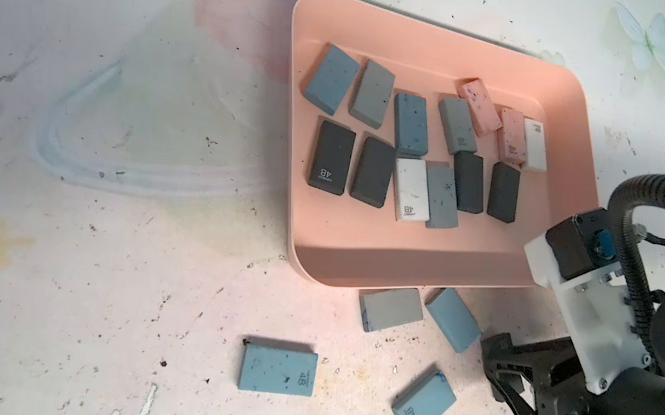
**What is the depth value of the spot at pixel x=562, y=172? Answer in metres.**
Approximately 0.372 meters.

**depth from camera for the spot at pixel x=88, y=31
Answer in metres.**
Approximately 0.284 meters.

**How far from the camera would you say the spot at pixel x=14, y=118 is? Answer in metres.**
Approximately 0.262 meters.

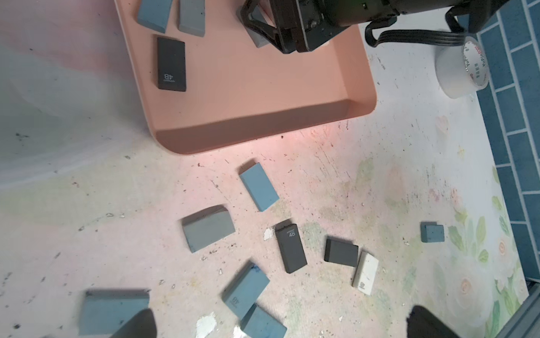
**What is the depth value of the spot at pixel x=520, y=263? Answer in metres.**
Approximately 0.576 meters.

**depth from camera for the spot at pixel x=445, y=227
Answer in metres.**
Approximately 0.421 meters.

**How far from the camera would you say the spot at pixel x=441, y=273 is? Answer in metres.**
Approximately 0.401 meters.

